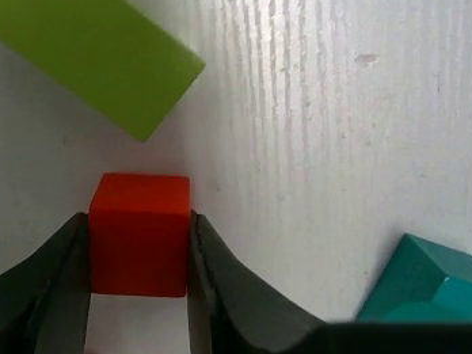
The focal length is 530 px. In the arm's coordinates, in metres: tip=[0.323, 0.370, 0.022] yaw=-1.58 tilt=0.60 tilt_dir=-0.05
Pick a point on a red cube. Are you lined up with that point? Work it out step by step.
Red cube: at (139, 242)
Spot straight below the gripper: (140, 227)
Gap right in the picture: about 0.000 m
Gap up in the picture: about 0.003 m
Picture right, in the arm's axes = (cos(yaw), sin(yaw)) = (cos(-1.58), sin(-1.58)) = (-0.009, -1.000)
Picture up, in the arm's axes = (-sin(yaw), cos(yaw)) = (1.000, -0.009)
Move = gap right * picture right + gap up * picture up = 0.000 * (-0.009, -1.000) + 0.003 * (1.000, -0.009) = (0.003, 0.000) m
Goal = tip + move = (0.323, 0.370) + (0.003, 0.000) = (0.326, 0.370) m
Distance to move = sqrt(0.003^2 + 0.000^2) = 0.003 m
Lined up (within 0.02 m)? 0.003 < 0.02, so yes
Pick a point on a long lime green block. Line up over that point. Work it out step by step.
Long lime green block: at (84, 50)
Spot straight below the gripper: (140, 227)
Gap right in the picture: about -0.011 m
Gap up in the picture: about 0.050 m
Picture right, in the arm's axes = (cos(yaw), sin(yaw)) = (cos(-1.58), sin(-1.58)) = (-0.009, -1.000)
Picture up, in the arm's axes = (-sin(yaw), cos(yaw)) = (1.000, -0.009)
Move = gap right * picture right + gap up * picture up = -0.011 * (-0.009, -1.000) + 0.050 * (1.000, -0.009) = (0.050, 0.011) m
Goal = tip + move = (0.323, 0.370) + (0.050, 0.011) = (0.373, 0.381) m
Distance to move = sqrt(0.050^2 + 0.011^2) = 0.051 m
Lined up to begin with (within 0.02 m)? 0.051 >= 0.02, so no
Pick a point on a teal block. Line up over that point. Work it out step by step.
Teal block: at (437, 282)
Spot straight below the gripper: (140, 227)
Gap right in the picture: about 0.079 m
Gap up in the picture: about -0.010 m
Picture right, in the arm's axes = (cos(yaw), sin(yaw)) = (cos(-1.58), sin(-1.58)) = (-0.009, -1.000)
Picture up, in the arm's axes = (-sin(yaw), cos(yaw)) = (1.000, -0.009)
Move = gap right * picture right + gap up * picture up = 0.079 * (-0.009, -1.000) + (-0.010) * (1.000, -0.009) = (-0.011, -0.079) m
Goal = tip + move = (0.323, 0.370) + (-0.011, -0.079) = (0.312, 0.291) m
Distance to move = sqrt((-0.011)^2 + (-0.079)^2) = 0.080 m
Lined up to begin with (within 0.02 m)? 0.080 >= 0.02, so no
